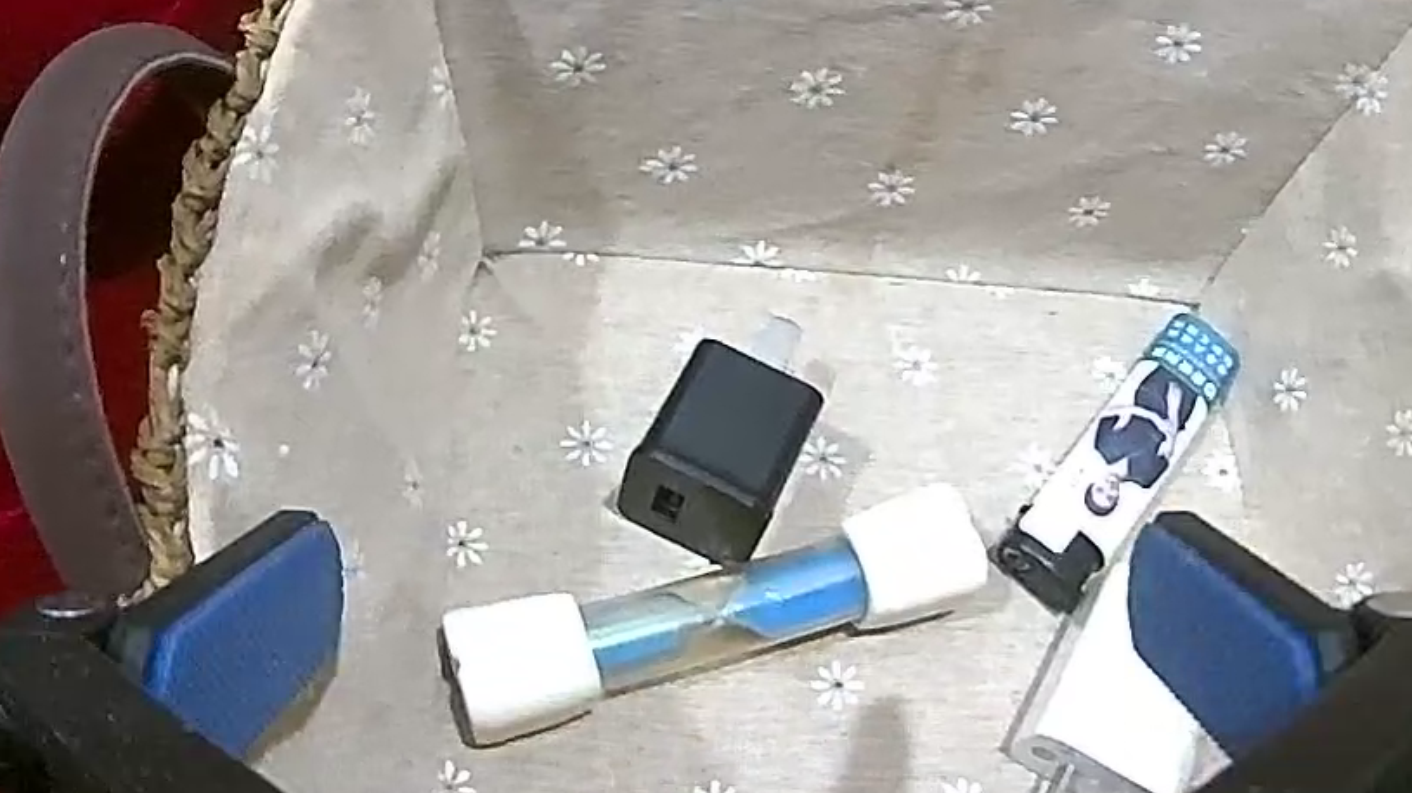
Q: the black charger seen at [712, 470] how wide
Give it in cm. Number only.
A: 2.5
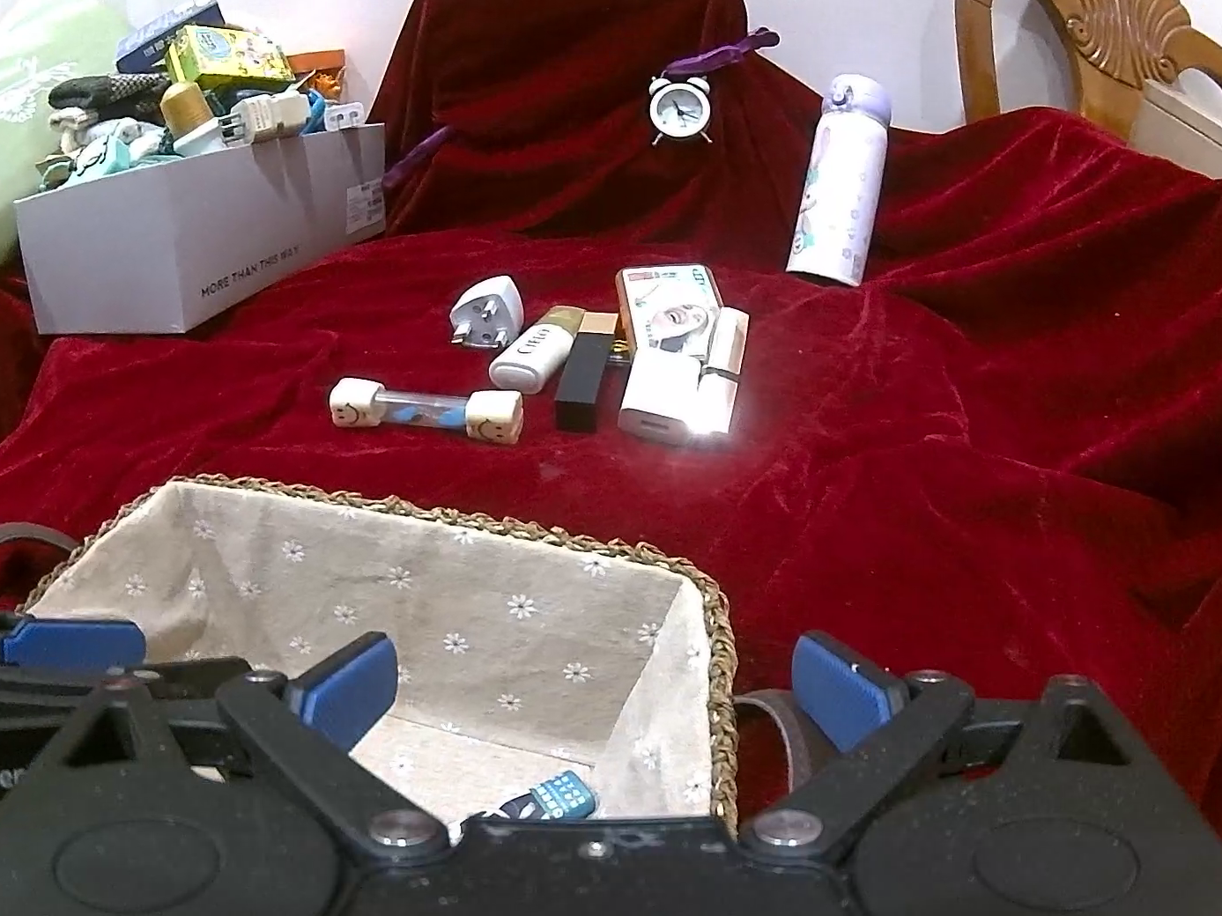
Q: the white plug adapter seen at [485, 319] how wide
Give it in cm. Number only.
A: 4.4
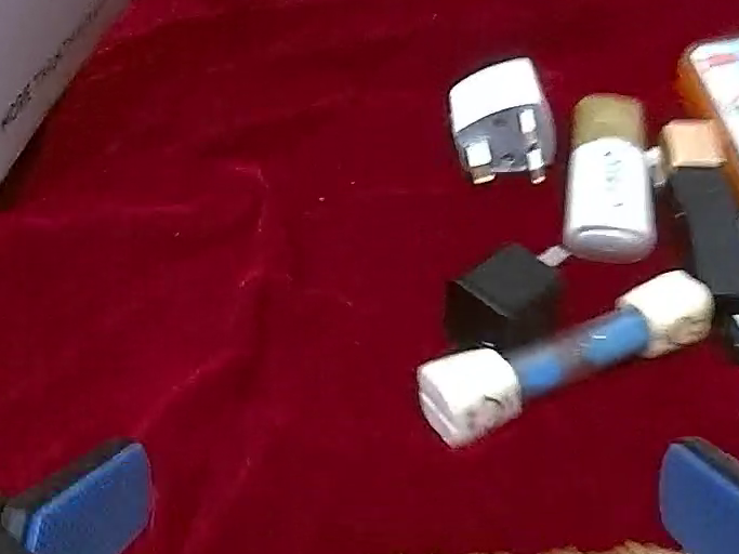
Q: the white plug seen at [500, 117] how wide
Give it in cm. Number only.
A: 3.9
